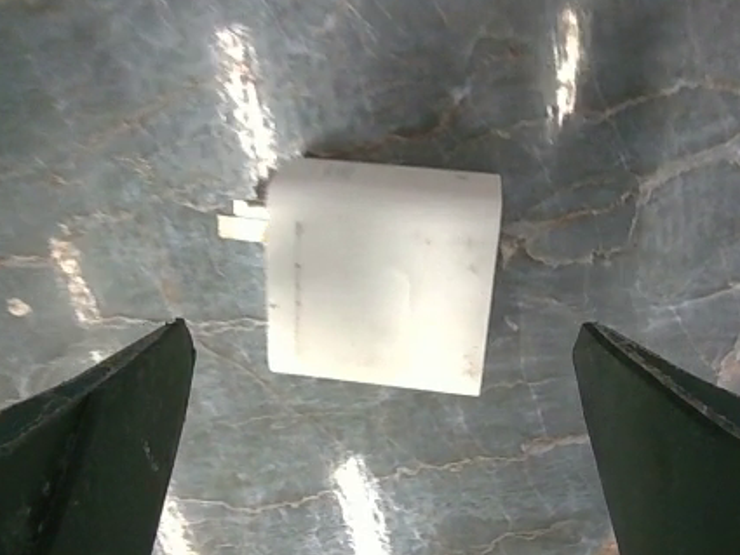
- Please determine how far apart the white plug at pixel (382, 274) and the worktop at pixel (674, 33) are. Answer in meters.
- Looks like 0.091 meters.
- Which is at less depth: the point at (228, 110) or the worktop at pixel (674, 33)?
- That would be the worktop at pixel (674, 33).
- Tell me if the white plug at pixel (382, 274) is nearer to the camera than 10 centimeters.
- No
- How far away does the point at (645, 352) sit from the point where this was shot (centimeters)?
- Close to 12.2 centimeters.
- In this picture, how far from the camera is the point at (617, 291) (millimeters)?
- About 188 millimeters from the camera.
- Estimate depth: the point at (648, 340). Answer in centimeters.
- Estimated at 19.3 centimeters.
